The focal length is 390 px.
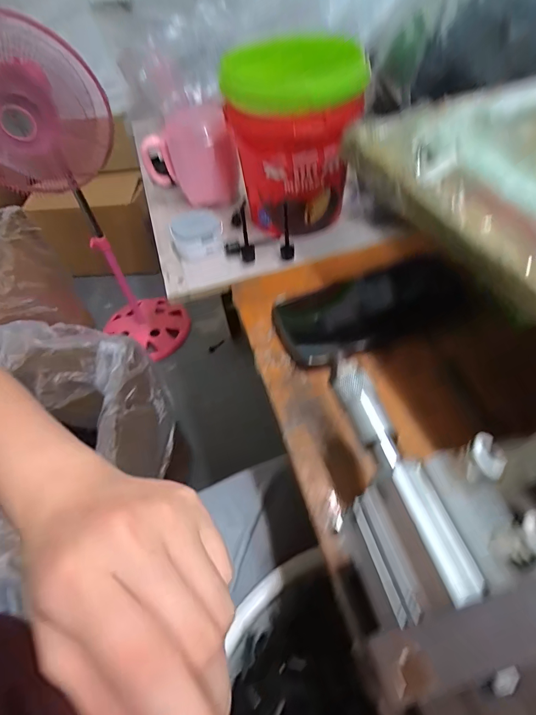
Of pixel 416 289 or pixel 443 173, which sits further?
pixel 416 289

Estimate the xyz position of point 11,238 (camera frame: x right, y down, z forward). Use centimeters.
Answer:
(-68.9, -32.1, 105.4)

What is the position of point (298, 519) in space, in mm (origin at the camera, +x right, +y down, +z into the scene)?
(32, 169, 409)

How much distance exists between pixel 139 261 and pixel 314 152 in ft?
4.64

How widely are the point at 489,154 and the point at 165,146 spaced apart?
359mm

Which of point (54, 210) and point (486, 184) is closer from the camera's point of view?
point (486, 184)

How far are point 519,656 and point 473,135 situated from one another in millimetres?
254

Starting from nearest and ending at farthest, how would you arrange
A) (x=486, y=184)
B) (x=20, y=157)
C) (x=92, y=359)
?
(x=486, y=184) → (x=92, y=359) → (x=20, y=157)

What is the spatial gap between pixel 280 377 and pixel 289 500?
16.5 centimetres

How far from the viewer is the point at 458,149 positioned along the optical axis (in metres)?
0.23

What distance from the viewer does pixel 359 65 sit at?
0.35m

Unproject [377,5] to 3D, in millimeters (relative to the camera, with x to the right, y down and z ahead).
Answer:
(117, -375, 417)

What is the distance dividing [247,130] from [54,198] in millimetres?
1171

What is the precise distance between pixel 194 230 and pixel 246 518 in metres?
0.31

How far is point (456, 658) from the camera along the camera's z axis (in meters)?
0.12

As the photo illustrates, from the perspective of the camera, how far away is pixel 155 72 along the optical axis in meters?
0.49

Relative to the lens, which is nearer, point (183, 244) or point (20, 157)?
point (183, 244)

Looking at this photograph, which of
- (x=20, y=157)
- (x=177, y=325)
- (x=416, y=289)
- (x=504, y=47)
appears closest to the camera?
(x=504, y=47)

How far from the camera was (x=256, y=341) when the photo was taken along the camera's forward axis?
0.34m

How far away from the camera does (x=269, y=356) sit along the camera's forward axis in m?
0.33

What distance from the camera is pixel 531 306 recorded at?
18.0cm

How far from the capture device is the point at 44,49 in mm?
713

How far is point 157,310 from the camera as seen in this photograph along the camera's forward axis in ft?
4.51
